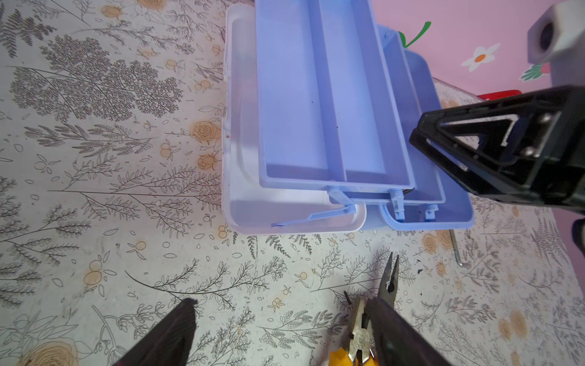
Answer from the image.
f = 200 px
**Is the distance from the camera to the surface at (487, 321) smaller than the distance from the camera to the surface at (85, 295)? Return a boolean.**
false

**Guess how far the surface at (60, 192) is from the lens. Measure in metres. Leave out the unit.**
0.196

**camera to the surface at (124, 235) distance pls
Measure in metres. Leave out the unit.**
0.203

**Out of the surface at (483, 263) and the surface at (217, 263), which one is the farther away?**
surface at (483, 263)

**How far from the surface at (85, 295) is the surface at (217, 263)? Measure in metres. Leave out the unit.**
0.113

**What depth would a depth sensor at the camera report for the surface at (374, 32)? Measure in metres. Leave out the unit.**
0.203

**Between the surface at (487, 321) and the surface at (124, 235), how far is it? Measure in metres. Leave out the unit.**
0.517

